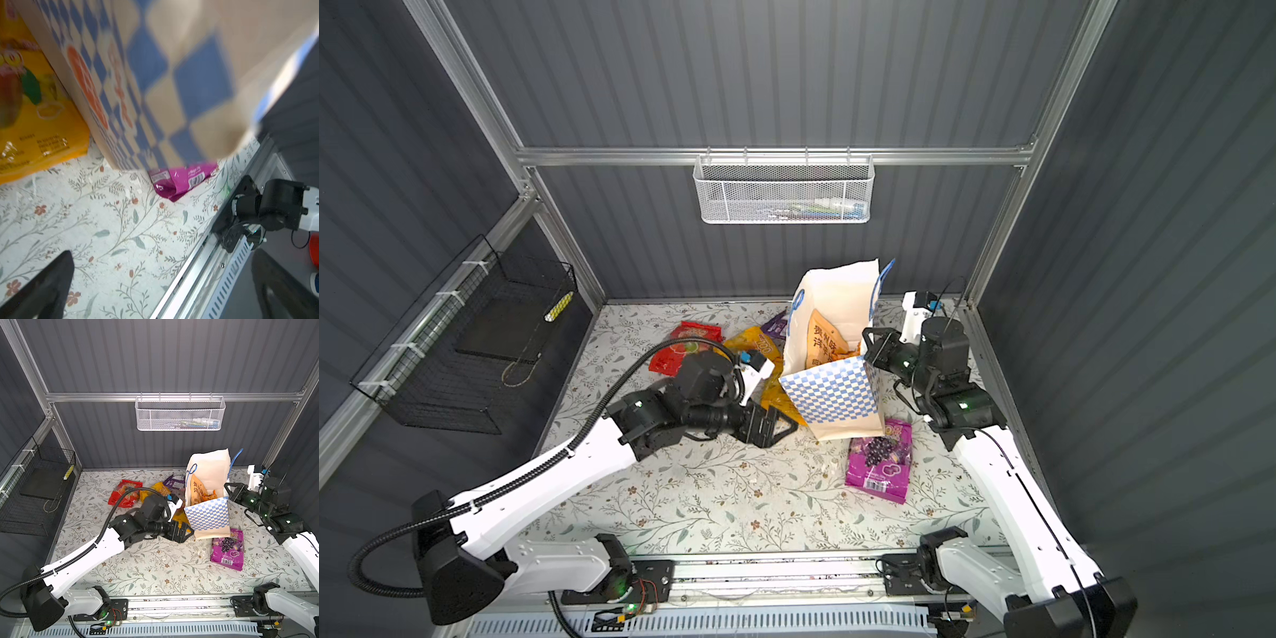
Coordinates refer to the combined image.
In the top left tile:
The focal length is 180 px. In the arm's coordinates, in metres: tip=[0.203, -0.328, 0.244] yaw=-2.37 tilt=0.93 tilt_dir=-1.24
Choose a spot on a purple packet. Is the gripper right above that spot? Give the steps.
Purple packet: at (181, 179)
Spot straight below the gripper: (85, 238)
Offset right in the image ≈ 0.137 m
Offset up in the image ≈ 0.088 m
Image right, in the arm's axes = (cos(yaw), sin(yaw)) = (cos(-2.37), sin(-2.37)) = (-0.717, -0.697)
Image up, in the arm's axes = (-sin(yaw), cos(yaw)) = (0.697, -0.717)
Move = offset right · image right + offset up · image up = 0.137 · (-0.717, -0.697) + 0.088 · (0.697, -0.717) = (-0.037, -0.159) m
New position = tip + move = (0.203, -0.328) + (-0.037, -0.159) = (0.166, -0.487) m
Distance to move = √((-0.037)² + (-0.159)²) = 0.163 m
Lined up (within 0.02 m)? 0.163 ≥ 0.02, so no
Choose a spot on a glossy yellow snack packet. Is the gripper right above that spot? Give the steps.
Glossy yellow snack packet: at (7, 110)
Spot straight below the gripper: (85, 238)
Offset right in the image ≈ -0.111 m
Offset up in the image ≈ 0.131 m
Image right, in the arm's axes = (cos(yaw), sin(yaw)) = (cos(-2.37), sin(-2.37)) = (-0.717, -0.697)
Image up, in the arm's axes = (-sin(yaw), cos(yaw)) = (0.697, -0.717)
Move = offset right · image right + offset up · image up = -0.111 · (-0.717, -0.697) + 0.131 · (0.697, -0.717) = (0.171, -0.017) m
New position = tip + move = (0.203, -0.328) + (0.171, -0.017) = (0.374, -0.345) m
Distance to move = √(0.171² + (-0.017)²) = 0.172 m
Lined up (within 0.02 m)? 0.172 ≥ 0.02, so no
